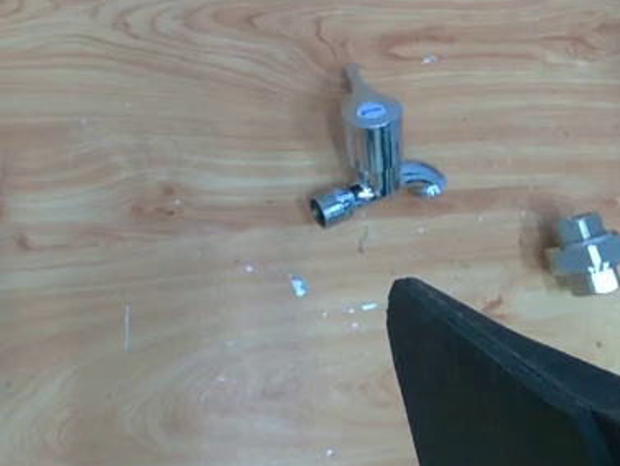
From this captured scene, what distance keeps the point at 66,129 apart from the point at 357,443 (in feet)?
0.730

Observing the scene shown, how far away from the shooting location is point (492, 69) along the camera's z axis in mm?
451

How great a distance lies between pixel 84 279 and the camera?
0.340 metres

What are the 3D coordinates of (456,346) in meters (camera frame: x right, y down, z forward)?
(0.022, 0.018, 0.118)

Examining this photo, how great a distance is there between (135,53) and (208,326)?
14.9 centimetres

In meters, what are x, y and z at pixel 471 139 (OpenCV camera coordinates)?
(0.092, -0.056, 0.438)

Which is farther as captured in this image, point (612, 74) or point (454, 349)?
point (612, 74)

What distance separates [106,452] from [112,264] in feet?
0.297

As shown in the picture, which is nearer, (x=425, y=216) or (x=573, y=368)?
(x=573, y=368)

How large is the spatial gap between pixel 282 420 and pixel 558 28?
301 mm

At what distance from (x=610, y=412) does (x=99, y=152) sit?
30.7cm

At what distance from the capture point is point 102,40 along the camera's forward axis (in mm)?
359

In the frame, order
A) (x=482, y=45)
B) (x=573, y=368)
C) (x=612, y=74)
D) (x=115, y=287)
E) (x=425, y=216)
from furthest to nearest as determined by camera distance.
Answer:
(x=612, y=74) > (x=482, y=45) > (x=425, y=216) > (x=115, y=287) > (x=573, y=368)

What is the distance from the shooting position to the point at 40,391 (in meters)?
0.325

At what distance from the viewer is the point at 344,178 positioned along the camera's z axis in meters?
0.402

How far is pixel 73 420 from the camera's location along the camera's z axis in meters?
0.330

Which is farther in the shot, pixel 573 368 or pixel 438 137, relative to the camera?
pixel 438 137

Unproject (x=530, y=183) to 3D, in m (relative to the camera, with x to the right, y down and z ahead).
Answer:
(0.128, -0.030, 0.449)

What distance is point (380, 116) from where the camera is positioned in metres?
0.361

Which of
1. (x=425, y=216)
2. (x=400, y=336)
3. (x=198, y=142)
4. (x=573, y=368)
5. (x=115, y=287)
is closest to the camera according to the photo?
(x=573, y=368)

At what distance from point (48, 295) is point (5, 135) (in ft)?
0.272

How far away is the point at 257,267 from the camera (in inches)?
14.80

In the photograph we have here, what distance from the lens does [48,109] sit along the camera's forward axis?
0.344 metres
